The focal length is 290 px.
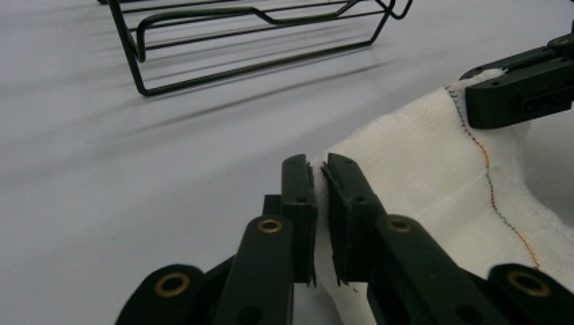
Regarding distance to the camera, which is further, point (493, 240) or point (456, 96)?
point (493, 240)

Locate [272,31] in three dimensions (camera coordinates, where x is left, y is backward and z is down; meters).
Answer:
(0.011, -0.243, -0.108)

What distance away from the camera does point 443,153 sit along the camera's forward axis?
0.130 m

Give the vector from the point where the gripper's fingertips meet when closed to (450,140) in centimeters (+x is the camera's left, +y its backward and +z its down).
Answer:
(-6.4, -2.0, -1.7)

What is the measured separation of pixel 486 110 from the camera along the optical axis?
125 mm

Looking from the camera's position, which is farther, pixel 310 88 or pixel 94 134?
pixel 310 88

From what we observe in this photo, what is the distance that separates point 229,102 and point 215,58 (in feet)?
0.142

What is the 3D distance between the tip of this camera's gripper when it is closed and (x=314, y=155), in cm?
6.6

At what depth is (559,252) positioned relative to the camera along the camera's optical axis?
16.2 centimetres

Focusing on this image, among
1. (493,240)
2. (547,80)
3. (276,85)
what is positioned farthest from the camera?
(276,85)

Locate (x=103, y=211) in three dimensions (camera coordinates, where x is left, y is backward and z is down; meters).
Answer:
(0.084, -0.133, 0.023)

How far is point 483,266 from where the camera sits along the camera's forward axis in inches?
5.91

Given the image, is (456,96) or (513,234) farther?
(513,234)

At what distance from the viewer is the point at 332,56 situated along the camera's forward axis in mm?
240

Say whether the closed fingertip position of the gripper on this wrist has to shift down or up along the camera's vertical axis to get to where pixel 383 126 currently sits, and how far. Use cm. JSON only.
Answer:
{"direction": "up", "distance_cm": 2.0}

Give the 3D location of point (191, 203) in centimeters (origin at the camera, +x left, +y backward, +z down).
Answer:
(4.7, -14.4, 2.1)

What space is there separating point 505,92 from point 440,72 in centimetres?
15.9

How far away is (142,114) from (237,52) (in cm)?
8.7

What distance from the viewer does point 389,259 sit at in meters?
0.061

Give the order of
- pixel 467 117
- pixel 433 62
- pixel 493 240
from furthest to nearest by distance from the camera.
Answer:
pixel 433 62 > pixel 493 240 > pixel 467 117

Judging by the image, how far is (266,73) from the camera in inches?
8.31

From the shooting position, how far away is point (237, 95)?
19.3 centimetres

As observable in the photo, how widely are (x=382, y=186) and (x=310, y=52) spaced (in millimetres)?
159

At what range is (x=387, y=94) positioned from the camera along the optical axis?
22.5cm

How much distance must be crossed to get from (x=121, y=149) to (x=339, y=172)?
0.404 feet

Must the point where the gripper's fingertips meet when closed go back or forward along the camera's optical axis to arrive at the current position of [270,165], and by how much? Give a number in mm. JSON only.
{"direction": "forward", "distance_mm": 54}

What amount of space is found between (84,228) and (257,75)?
0.457 feet
